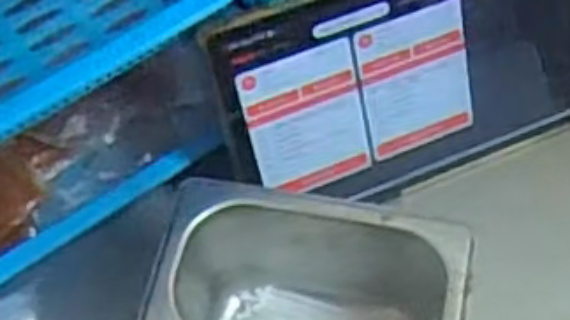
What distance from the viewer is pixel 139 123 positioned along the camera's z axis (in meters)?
0.72

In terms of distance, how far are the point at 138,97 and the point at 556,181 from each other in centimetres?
29.7

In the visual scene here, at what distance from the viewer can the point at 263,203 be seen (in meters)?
0.61

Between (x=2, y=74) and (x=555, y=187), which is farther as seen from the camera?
(x=555, y=187)

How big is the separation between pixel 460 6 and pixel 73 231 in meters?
0.29

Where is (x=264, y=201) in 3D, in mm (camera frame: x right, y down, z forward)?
(-12, 25, 608)

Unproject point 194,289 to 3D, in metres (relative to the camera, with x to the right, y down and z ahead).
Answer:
(-0.054, 0.078, 0.621)

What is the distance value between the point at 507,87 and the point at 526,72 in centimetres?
1.6

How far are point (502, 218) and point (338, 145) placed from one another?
5.00 inches

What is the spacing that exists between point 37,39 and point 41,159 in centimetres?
11.8

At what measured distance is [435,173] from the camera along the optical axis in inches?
27.74

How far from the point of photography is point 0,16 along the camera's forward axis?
62.4cm

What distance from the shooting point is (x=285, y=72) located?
619 millimetres

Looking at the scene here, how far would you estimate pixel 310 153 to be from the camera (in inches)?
25.79

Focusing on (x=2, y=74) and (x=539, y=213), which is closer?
(x=2, y=74)

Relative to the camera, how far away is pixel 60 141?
707mm

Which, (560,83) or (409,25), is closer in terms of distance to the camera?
(409,25)

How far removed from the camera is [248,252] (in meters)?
0.66

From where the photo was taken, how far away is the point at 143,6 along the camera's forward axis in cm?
62.8

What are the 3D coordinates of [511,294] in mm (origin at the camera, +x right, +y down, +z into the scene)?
(153, 91, 675)

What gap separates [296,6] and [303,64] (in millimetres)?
38
